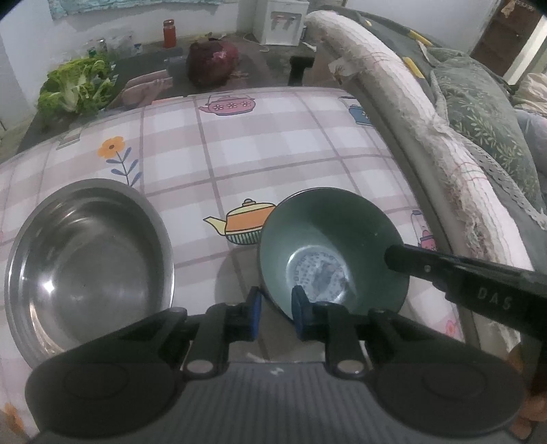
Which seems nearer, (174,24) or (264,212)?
(264,212)

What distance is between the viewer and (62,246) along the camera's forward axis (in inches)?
6.86

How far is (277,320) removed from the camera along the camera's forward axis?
199 millimetres

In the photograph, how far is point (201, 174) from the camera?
0.249 metres

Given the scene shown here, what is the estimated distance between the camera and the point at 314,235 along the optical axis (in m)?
0.201

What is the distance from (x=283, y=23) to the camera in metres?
1.226

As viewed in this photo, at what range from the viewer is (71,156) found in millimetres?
234

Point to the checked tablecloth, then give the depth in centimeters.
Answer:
(273, 153), 27.6 centimeters

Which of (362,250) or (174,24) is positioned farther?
(174,24)

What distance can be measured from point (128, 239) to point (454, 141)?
1.305 feet

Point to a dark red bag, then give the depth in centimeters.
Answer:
[212,63], 34.5 centimeters

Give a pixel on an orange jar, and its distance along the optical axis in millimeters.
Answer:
(169, 33), 1154 millimeters

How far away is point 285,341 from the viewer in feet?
0.632

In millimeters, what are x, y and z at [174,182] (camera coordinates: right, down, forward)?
(-102, -51, 241)

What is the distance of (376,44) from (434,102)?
162 mm

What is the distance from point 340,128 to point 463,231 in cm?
20.9

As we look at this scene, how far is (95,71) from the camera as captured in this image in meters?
0.308

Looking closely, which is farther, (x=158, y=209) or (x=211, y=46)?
(x=211, y=46)

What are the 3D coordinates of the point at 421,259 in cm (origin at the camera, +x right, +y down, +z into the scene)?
(9.6, 1.8, 14.8)

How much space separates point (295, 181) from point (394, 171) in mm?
143
